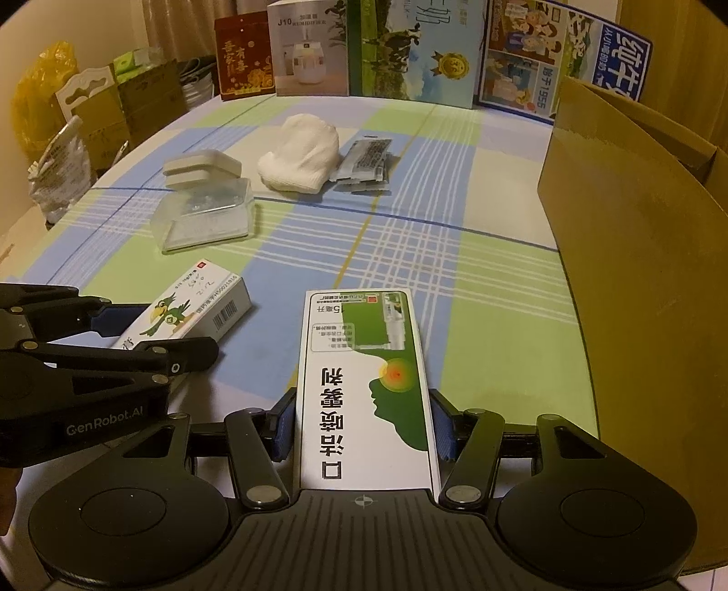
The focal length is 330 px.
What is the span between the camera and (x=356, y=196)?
0.286m

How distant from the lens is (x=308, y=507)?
5.4cm

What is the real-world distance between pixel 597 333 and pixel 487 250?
0.344 feet

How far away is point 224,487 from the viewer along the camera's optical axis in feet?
0.412

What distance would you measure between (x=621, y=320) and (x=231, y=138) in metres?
0.462

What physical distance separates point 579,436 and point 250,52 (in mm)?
662

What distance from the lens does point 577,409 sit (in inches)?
6.30

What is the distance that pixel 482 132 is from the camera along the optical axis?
39.0 centimetres

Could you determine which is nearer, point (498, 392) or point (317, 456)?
point (317, 456)

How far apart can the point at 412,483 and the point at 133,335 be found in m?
0.163

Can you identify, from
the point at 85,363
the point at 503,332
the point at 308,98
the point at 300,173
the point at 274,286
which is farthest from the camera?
the point at 308,98

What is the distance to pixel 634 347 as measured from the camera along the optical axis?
0.422 ft

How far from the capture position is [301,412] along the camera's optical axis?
0.120m

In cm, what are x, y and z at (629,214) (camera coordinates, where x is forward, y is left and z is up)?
(13.5, -14.2, 5.3)

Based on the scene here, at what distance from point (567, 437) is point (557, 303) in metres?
0.163

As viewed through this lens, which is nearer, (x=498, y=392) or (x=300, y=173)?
(x=498, y=392)

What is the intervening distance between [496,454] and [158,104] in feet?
4.582

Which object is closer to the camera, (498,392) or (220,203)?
(498,392)

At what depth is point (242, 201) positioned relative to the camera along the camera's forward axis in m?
0.289

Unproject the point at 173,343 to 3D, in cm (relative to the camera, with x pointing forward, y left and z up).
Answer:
(14.2, 8.8, -1.4)

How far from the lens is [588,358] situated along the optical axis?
18.1cm

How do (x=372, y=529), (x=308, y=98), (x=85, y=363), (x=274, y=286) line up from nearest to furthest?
(x=372, y=529) < (x=85, y=363) < (x=274, y=286) < (x=308, y=98)

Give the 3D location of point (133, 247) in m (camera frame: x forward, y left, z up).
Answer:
(0.256, 0.207, 0.061)
